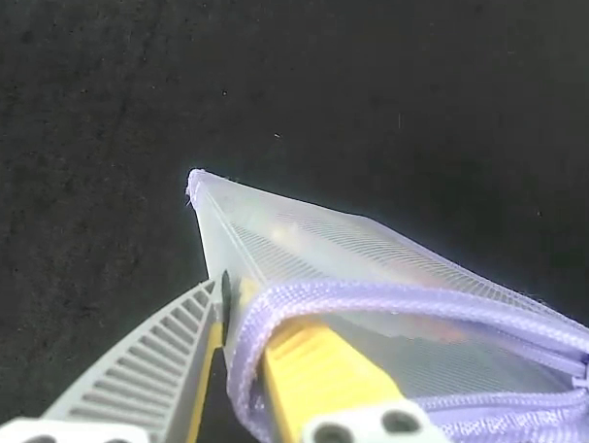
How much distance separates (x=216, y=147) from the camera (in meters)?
0.297

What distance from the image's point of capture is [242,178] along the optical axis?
0.992ft

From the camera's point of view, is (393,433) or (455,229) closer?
(393,433)

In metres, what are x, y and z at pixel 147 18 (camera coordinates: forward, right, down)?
(0.286, -0.097, -0.133)

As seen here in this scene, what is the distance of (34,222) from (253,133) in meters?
0.152

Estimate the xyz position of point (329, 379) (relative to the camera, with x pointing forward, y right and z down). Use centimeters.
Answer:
(9.1, 0.7, 3.2)

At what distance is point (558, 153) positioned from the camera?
0.356 m

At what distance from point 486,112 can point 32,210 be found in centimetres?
32.8

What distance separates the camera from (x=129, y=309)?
11.27 inches

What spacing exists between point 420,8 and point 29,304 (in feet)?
1.111

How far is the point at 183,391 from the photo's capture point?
0.089 metres

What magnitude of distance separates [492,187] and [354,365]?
29.1 cm

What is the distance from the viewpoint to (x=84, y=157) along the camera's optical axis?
0.913ft

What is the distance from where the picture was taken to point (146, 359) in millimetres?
94

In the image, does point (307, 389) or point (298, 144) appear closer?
point (307, 389)

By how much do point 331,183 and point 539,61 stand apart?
19.6 centimetres

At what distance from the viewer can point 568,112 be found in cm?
35.7

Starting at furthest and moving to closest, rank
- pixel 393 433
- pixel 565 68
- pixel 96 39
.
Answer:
pixel 565 68, pixel 96 39, pixel 393 433

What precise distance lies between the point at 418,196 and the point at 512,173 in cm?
8.0

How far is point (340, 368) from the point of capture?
0.094 meters

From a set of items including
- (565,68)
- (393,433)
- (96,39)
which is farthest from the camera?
(565,68)

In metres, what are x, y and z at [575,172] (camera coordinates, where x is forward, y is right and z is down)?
(0.359, 0.224, -0.039)

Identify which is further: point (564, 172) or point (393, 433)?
point (564, 172)
